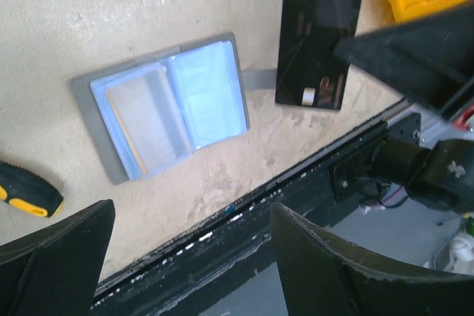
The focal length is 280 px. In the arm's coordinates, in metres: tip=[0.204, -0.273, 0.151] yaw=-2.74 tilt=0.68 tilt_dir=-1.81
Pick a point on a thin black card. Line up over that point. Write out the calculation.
Thin black card: pixel (317, 52)
Spot straight below the gripper: (131, 145)
Gap right in the picture ≈ 0.123 m
Gap up in the picture ≈ 0.082 m
Picture right, in the arm's axes = (cos(yaw), sin(yaw)) = (cos(-2.74), sin(-2.74)) = (-0.920, -0.391)
Picture up, in the arm's axes = (-sin(yaw), cos(yaw)) = (0.391, -0.920)
Move = gap right · picture right + gap up · picture up = 0.123 · (-0.920, -0.391) + 0.082 · (0.391, -0.920) = (-0.081, -0.124) m
Goal = tip + move = (0.204, -0.273) + (-0.081, -0.124) = (0.123, -0.397) m
Length of the move = √((-0.081)² + (-0.124)²) = 0.148 m
Already lined up (within 0.02 m)? 0.148 ≥ 0.02, so no
